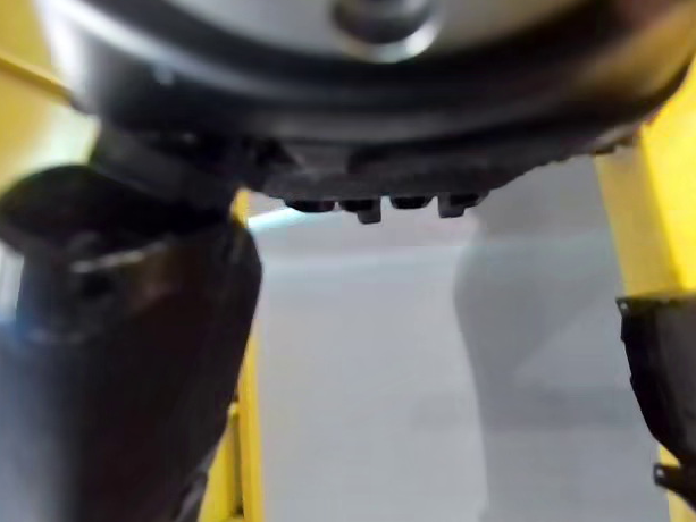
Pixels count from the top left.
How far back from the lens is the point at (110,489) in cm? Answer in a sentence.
I'd say 4.7 cm.

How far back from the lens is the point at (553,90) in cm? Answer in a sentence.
I'd say 4.9 cm.

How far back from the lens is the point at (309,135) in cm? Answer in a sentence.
I'd say 5.2 cm.

